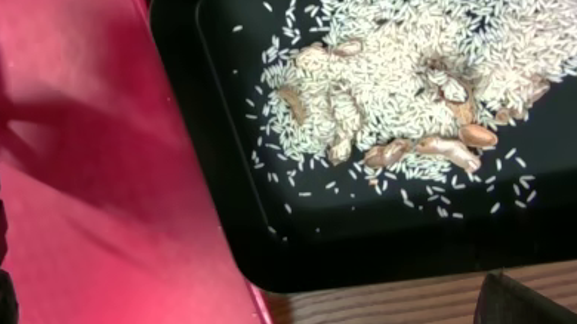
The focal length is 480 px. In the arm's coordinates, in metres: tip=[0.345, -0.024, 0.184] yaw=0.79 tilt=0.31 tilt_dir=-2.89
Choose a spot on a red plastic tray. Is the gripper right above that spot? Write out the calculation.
Red plastic tray: at (142, 311)
Going straight down, the gripper lands at: (337, 97)
Offset right in the image ≈ -0.137 m
Offset up in the image ≈ -0.178 m
Image right, in the arm's axes = (cos(yaw), sin(yaw)) = (cos(0.79), sin(0.79)) = (0.704, 0.710)
Image up, in the arm's axes = (-sin(yaw), cos(yaw)) = (-0.710, 0.704)
Move = offset right × image right + offset up × image up = -0.137 × (0.704, 0.710) + (-0.178) × (-0.710, 0.704) = (0.030, -0.223) m
New position = tip + move = (0.345, -0.024) + (0.030, -0.223) = (0.375, -0.247) m
Length of the move = √(0.030² + (-0.223)²) = 0.225 m
Lined up (within 0.02 m)? 0.225 ≥ 0.02, so no
